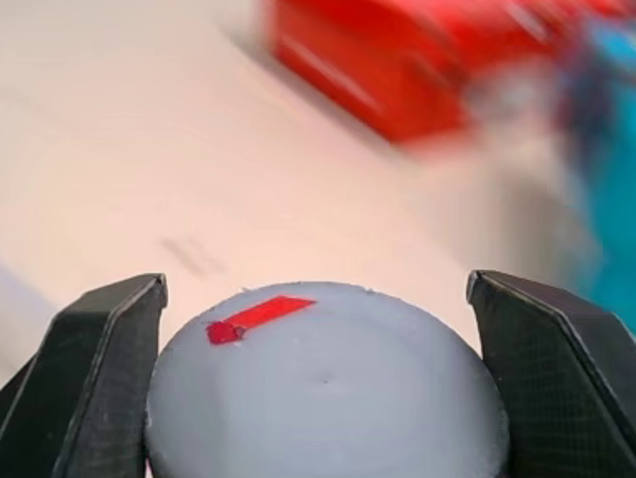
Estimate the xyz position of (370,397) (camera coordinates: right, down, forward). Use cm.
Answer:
(0.6, 1.9, 8.1)

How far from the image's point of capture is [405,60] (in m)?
0.39

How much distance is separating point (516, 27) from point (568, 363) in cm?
38.1

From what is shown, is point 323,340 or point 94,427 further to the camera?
point 323,340

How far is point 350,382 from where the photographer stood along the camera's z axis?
0.08 meters

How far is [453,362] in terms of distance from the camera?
0.09 metres

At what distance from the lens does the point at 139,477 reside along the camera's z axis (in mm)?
77

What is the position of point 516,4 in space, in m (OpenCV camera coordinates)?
(0.119, -0.141, 0.413)

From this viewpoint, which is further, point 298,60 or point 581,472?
point 298,60

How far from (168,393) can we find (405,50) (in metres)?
0.33

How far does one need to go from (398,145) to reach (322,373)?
344 mm

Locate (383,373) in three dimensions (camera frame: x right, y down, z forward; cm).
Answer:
(0.8, 1.7, 8.5)

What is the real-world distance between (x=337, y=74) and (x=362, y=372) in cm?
38.3

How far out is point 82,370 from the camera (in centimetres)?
6.5

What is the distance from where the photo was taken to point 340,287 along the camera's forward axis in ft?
0.34

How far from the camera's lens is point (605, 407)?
0.209 feet

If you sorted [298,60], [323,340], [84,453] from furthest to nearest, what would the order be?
1. [298,60]
2. [323,340]
3. [84,453]

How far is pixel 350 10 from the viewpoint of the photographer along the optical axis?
412 mm

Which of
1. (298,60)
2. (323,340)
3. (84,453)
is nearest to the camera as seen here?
(84,453)

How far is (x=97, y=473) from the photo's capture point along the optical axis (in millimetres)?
62

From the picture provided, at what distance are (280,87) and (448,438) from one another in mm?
423

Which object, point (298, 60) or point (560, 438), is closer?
point (560, 438)
